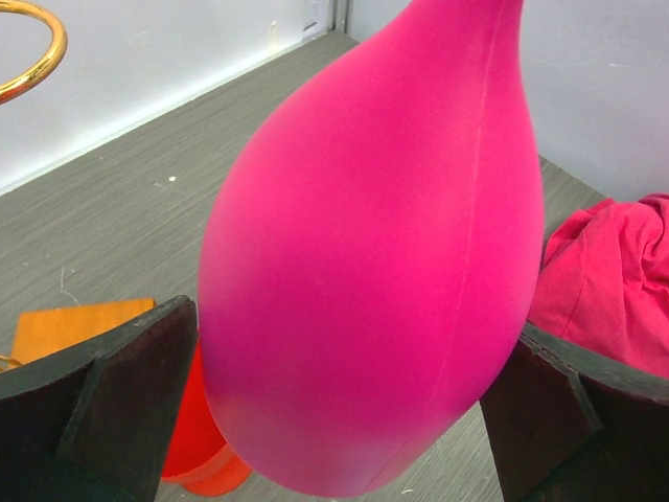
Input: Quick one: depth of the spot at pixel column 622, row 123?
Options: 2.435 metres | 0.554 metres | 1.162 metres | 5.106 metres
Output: 0.554 metres
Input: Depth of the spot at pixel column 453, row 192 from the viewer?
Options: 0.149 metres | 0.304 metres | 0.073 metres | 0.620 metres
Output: 0.073 metres
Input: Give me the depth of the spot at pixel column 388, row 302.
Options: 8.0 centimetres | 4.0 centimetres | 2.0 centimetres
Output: 8.0 centimetres
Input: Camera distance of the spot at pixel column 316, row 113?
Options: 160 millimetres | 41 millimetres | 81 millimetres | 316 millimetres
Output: 81 millimetres
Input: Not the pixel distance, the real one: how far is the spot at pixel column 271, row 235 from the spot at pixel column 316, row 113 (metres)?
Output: 0.024 metres
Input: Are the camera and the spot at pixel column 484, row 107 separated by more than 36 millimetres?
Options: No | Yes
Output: Yes
